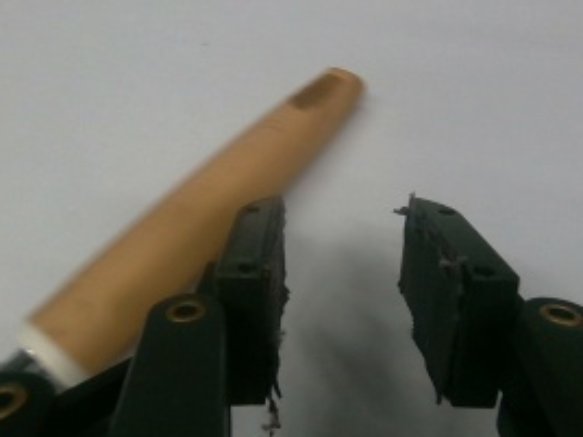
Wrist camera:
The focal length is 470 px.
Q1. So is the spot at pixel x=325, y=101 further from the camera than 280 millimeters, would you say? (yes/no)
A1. No

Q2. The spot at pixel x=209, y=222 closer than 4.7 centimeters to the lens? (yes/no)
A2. No

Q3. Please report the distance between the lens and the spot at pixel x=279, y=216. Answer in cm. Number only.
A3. 9.7

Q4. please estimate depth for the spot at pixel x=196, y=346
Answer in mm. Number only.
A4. 64

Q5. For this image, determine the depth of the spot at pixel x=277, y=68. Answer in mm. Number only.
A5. 179

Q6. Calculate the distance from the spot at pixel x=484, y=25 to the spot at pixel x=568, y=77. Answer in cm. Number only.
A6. 4.1

